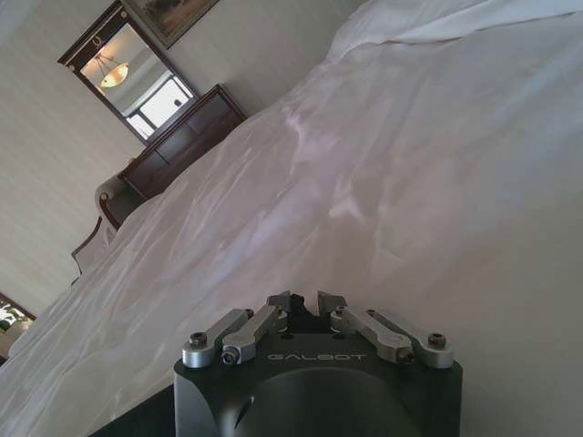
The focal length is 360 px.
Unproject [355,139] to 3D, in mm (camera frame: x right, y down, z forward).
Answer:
(72, -85, 371)

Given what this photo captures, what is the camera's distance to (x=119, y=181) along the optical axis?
9.678 ft

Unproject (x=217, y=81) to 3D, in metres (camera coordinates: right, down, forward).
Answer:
(-0.629, -1.267, 3.208)

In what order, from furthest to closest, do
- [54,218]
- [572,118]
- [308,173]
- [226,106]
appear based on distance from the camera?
[54,218] → [226,106] → [308,173] → [572,118]

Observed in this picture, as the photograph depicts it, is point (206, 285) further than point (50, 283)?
No

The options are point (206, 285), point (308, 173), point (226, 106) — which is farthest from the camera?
point (226, 106)

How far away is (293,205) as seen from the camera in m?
0.371

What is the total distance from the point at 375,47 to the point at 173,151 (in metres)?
2.535

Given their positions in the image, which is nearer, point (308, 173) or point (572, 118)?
point (572, 118)

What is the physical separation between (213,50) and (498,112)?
3.310 metres

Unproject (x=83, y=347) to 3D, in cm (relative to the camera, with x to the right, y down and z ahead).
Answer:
(-26.0, 16.1, 45.2)

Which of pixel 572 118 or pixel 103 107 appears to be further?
pixel 103 107

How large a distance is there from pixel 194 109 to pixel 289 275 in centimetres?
281.8

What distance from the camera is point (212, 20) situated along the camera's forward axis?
303.0cm

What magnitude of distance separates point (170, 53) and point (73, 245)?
213.4 cm

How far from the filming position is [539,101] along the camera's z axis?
21.7 centimetres

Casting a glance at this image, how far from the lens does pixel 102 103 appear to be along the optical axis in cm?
315.9

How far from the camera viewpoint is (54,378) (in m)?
0.441

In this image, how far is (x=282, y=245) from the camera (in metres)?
0.328

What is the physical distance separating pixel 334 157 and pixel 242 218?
6.19 inches

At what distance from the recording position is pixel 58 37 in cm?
296.3

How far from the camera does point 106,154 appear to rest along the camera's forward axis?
3.332m

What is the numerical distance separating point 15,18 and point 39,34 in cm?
17.9
